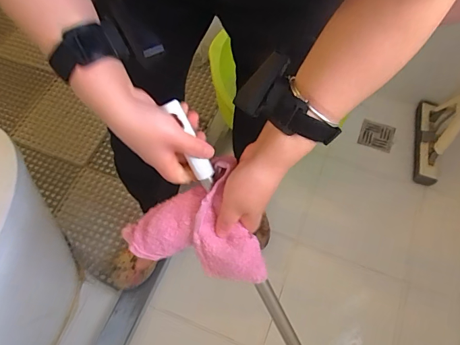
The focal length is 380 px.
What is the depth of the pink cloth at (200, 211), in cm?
43.4
